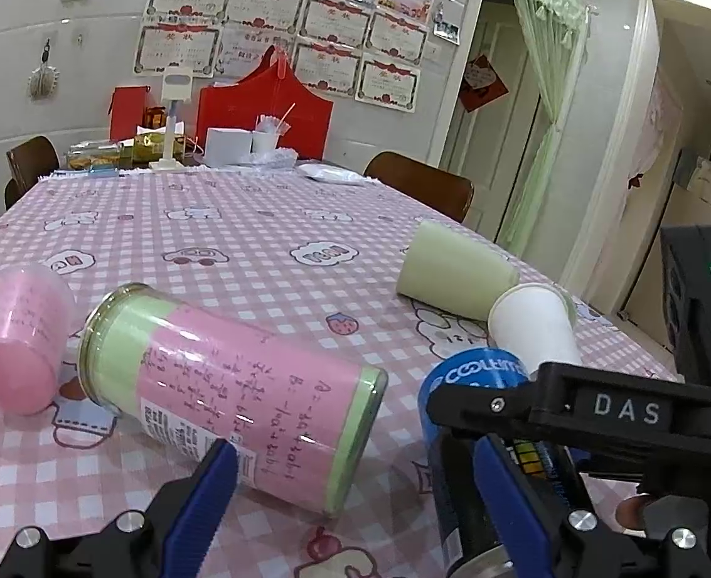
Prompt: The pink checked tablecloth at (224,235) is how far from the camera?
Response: Its depth is about 17.2in.

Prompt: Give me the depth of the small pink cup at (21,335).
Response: Maybe 5.4in.

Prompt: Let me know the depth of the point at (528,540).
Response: Depth: 2.6in.

